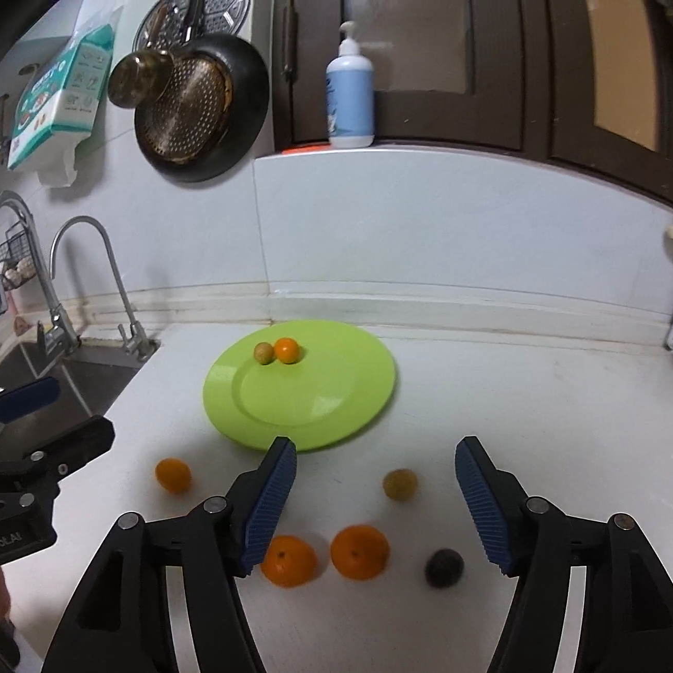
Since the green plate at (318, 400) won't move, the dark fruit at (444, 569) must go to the left in the image to meet it.
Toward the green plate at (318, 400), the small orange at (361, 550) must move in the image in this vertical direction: up.
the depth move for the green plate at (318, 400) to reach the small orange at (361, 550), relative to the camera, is closer
